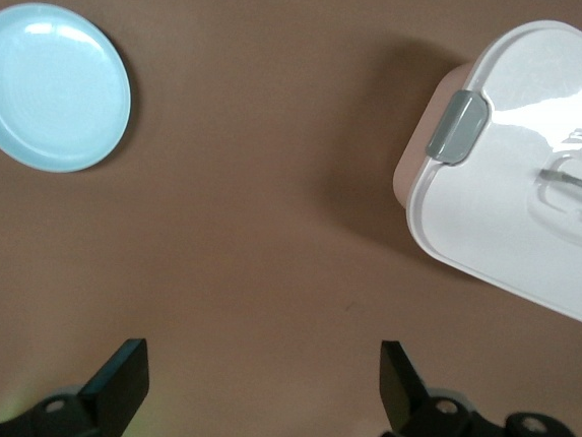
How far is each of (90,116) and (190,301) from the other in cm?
27.5

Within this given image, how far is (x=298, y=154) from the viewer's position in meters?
0.507

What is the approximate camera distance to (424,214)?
0.376 meters

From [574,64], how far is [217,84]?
0.365 metres

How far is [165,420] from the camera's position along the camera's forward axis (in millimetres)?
610

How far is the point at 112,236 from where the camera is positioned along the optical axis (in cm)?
52.3

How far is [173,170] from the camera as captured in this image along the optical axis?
0.503m

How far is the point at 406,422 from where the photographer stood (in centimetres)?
11.3

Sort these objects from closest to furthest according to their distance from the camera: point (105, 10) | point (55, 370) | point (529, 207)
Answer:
point (529, 207) < point (105, 10) < point (55, 370)

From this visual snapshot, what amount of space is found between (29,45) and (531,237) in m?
0.587

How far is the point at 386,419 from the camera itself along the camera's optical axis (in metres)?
0.635

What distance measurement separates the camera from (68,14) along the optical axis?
43.2 centimetres

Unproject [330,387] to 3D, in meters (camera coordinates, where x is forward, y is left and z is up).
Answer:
(0.611, -0.061, -0.262)

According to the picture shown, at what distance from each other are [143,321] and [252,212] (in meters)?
0.225

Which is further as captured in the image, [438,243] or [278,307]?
[278,307]

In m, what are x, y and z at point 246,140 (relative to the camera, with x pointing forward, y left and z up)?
(0.498, 0.057, 0.099)

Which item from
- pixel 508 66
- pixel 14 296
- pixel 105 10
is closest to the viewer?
pixel 508 66

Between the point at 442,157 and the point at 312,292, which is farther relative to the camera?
the point at 312,292

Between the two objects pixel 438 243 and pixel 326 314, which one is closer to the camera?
pixel 438 243

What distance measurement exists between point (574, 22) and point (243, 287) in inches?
21.25

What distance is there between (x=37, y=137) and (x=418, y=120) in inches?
18.83

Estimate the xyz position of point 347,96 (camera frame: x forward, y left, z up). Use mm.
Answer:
(489, -71, 153)

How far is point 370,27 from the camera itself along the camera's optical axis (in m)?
0.468
